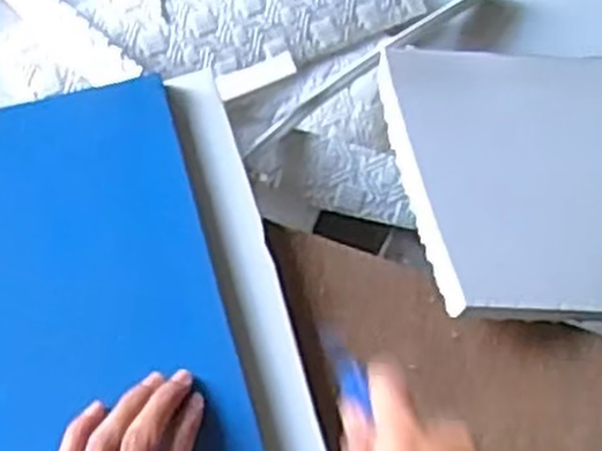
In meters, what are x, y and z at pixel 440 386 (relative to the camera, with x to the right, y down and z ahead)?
(0.074, 0.086, 0.513)

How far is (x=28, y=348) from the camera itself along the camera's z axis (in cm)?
47.1

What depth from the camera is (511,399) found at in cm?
51.1

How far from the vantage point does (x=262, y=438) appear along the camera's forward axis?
0.474 m

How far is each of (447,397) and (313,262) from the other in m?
0.101

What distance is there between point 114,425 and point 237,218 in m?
0.132

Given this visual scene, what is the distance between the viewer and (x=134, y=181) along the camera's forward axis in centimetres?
50.8

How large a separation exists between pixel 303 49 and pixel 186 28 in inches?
3.24

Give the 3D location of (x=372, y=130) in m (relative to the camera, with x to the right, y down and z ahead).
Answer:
(0.048, -0.065, 0.627)

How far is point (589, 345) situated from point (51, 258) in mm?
297

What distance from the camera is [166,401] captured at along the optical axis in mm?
452

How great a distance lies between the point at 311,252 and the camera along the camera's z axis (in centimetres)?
52.8

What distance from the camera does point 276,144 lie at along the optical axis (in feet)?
1.902

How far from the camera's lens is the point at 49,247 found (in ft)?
1.609

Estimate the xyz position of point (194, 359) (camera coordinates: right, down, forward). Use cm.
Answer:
(-5.6, 6.9, 48.2)

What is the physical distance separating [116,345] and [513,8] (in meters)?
0.411

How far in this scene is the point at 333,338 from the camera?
0.509 meters
